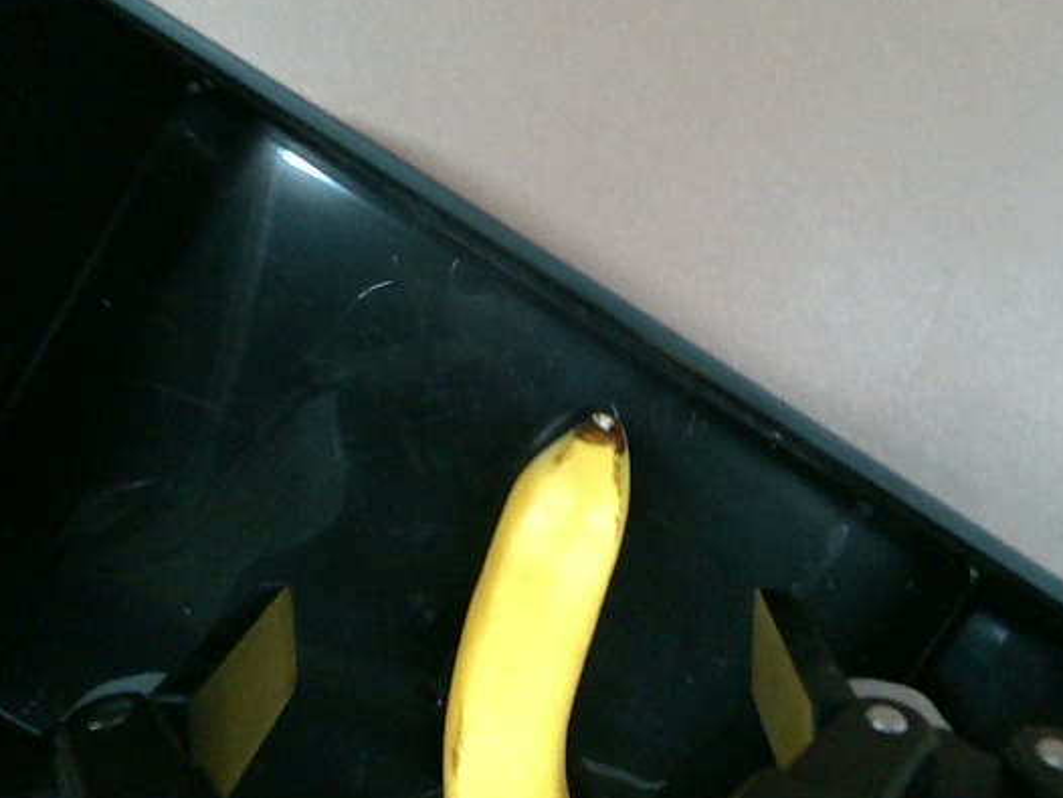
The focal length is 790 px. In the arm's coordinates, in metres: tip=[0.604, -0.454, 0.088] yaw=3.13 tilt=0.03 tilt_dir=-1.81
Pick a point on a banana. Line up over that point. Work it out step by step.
Banana: at (550, 560)
Where the gripper would land: (534, 547)
Offset right in the picture ≈ 0.004 m
Offset up in the picture ≈ -0.003 m
Picture right, in the arm's axes = (cos(yaw), sin(yaw)) = (cos(3.13), sin(3.13)) = (-1.000, 0.012)
Picture up, in the arm's axes = (-sin(yaw), cos(yaw)) = (-0.012, -1.000)
Move = offset right × picture right + offset up × picture up = 0.004 × (-1.000, 0.012) + (-0.003) × (-0.012, -1.000) = (-0.004, 0.003) m
Goal = tip + move = (0.604, -0.454) + (-0.004, 0.003) = (0.600, -0.451) m
Length of the move = √((-0.004)² + 0.003²) = 0.005 m
Lined up already (within 0.02 m)? 0.005 < 0.02, so yes
